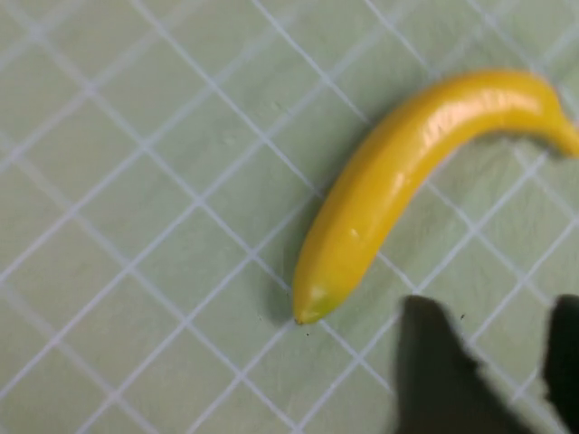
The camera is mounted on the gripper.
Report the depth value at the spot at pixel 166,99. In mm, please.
286 mm
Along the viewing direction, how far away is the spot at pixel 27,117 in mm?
281 mm
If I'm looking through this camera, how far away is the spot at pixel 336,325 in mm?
286 mm
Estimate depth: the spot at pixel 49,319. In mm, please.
274 mm
